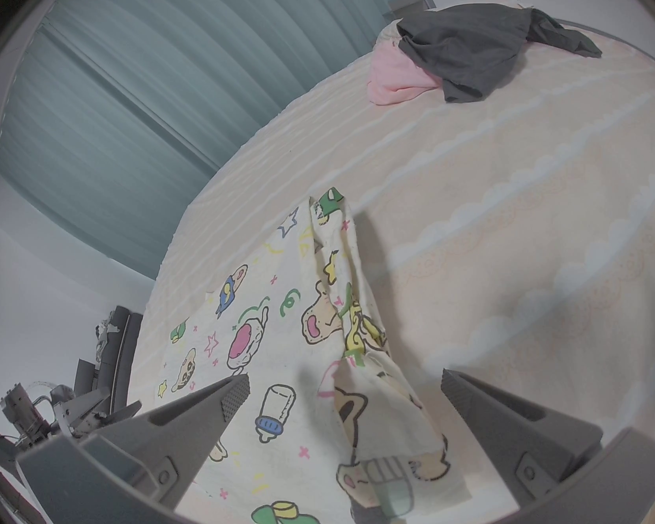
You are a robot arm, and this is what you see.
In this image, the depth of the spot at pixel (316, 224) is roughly 15 cm.
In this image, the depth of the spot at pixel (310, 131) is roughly 42 cm.
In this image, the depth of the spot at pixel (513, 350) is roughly 7 cm.
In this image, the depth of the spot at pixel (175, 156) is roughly 119 cm.
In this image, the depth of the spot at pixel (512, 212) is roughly 11 cm.
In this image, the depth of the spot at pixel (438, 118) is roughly 19 cm.
